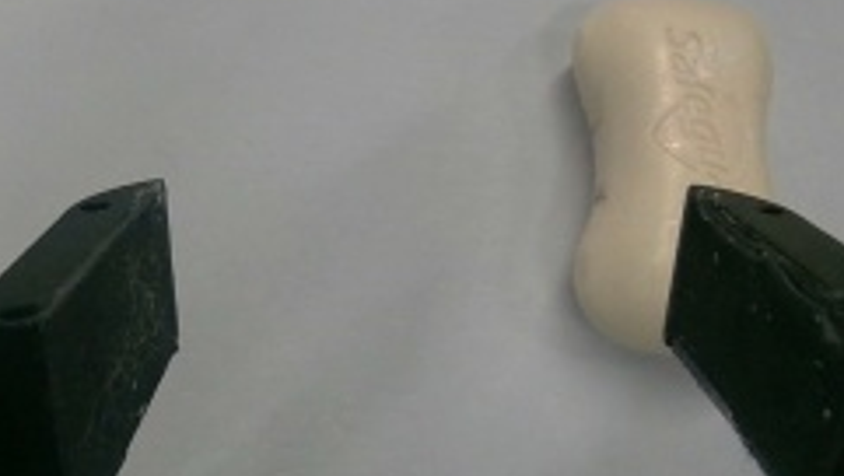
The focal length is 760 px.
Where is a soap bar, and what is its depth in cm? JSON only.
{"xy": [670, 61], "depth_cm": 18.1}
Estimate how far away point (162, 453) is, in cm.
16.8
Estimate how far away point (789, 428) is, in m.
0.082
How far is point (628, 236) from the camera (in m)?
0.170
